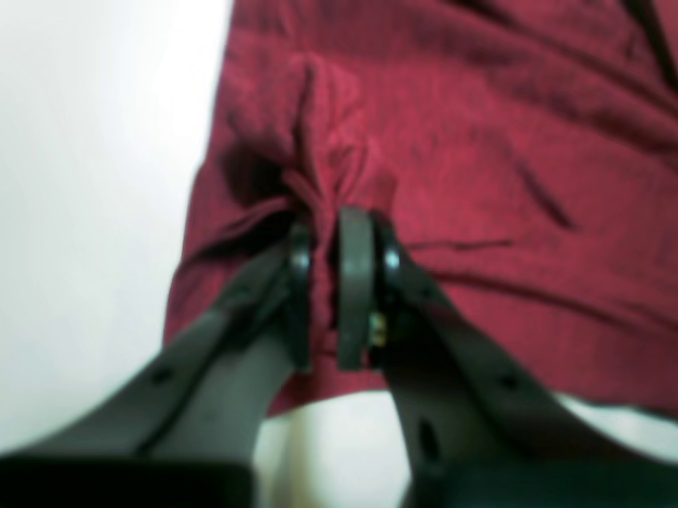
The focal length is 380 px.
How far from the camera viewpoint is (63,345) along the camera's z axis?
0.139 m

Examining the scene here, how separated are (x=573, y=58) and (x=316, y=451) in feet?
0.764

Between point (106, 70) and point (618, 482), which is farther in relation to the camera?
point (106, 70)

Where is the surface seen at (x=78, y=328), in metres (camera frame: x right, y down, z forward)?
(-0.097, 0.028, 0.140)

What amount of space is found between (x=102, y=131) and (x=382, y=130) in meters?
0.112

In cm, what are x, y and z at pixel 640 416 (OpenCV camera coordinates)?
(18.4, 9.9, 23.2)

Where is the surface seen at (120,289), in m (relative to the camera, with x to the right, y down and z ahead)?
(-0.083, 0.014, 0.144)

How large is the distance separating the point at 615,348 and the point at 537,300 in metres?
0.062

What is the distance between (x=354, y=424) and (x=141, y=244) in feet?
0.395

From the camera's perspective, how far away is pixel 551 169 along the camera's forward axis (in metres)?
0.202

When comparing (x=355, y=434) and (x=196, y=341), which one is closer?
(x=196, y=341)

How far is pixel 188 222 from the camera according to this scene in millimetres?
150

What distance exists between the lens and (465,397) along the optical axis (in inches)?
2.53

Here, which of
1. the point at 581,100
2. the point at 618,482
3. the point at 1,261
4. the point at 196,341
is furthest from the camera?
the point at 581,100

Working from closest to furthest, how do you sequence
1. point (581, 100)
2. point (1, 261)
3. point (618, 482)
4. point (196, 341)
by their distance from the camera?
point (618, 482), point (196, 341), point (1, 261), point (581, 100)

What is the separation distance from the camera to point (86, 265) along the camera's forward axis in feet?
0.462

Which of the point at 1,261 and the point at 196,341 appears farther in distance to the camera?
the point at 1,261

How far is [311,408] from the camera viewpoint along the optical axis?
0.169 m

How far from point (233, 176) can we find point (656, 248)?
24.1 centimetres

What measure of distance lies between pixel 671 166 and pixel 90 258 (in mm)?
306

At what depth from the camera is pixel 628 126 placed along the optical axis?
0.215 metres

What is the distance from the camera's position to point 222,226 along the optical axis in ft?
0.490

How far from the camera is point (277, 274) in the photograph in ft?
0.312
